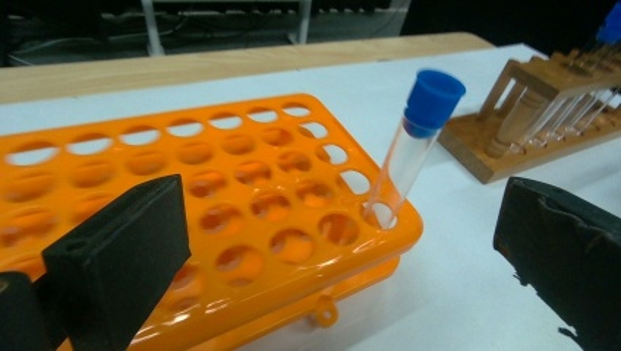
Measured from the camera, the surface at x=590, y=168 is 11.3 inches away.
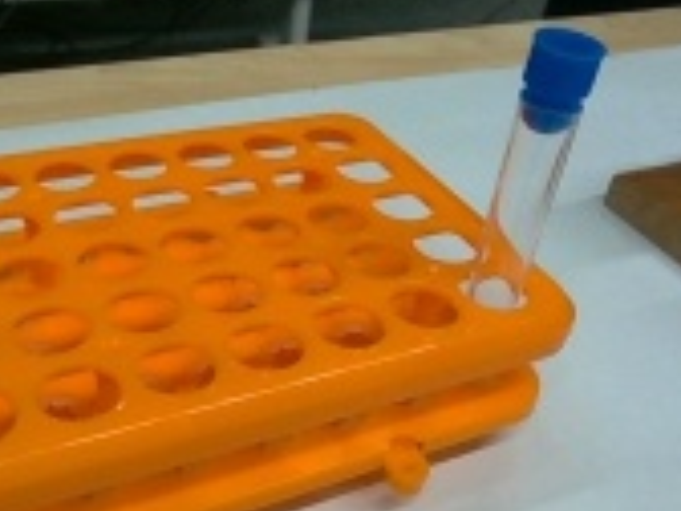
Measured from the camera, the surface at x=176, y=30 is 82.7 inches away.
